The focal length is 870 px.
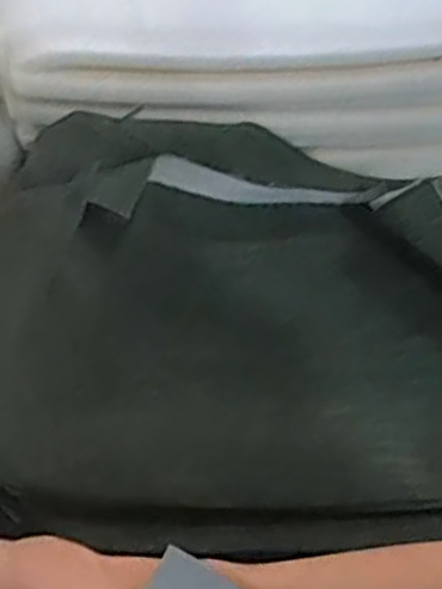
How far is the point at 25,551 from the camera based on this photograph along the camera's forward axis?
43.8 centimetres

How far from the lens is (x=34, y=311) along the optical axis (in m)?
0.583

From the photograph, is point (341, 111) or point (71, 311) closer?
point (71, 311)

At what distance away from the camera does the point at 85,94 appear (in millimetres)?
618

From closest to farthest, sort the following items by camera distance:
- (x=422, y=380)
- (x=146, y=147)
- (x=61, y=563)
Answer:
(x=61, y=563) < (x=422, y=380) < (x=146, y=147)

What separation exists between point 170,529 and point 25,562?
0.120 metres

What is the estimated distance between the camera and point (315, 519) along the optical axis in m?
0.522

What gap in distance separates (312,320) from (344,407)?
0.241ft

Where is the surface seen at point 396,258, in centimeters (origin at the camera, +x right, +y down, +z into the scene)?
(12.7, -2.6, 62.9)

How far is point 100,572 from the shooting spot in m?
0.441

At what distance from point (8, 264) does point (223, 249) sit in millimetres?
156

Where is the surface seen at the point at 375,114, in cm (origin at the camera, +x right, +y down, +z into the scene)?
(11.7, -13.5, 66.3)

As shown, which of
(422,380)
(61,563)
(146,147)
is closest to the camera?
(61,563)

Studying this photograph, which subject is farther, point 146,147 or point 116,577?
point 146,147

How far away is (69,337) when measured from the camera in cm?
58.8

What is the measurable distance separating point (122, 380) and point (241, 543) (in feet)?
0.453

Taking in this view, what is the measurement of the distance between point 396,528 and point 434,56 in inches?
12.76

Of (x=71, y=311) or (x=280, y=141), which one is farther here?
(x=280, y=141)

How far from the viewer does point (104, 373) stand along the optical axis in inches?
23.05

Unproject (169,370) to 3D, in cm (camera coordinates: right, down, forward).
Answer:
(-3.5, 5.3, 59.6)

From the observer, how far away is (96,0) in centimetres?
58.2

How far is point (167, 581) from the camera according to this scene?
1.386ft

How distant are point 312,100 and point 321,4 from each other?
6.9 centimetres
